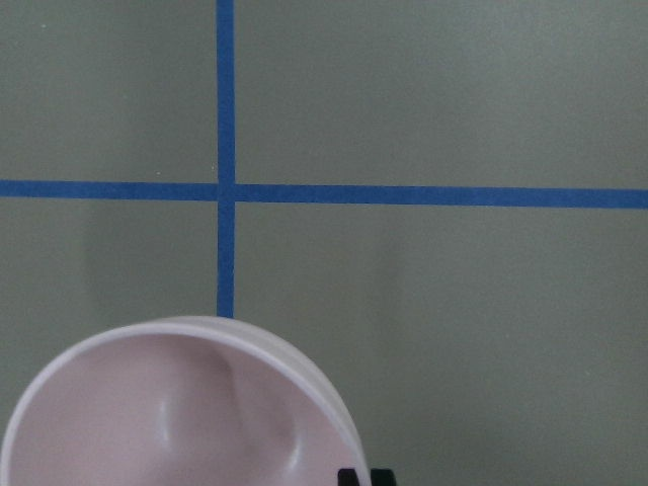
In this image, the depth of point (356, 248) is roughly 26 centimeters.
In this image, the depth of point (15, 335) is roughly 28 centimeters.
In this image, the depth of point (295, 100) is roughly 26 centimeters.
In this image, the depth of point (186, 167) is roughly 27 centimeters.
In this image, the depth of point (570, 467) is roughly 25 centimeters.
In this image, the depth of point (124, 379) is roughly 20 centimeters.
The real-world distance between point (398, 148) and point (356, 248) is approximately 6 centimeters.
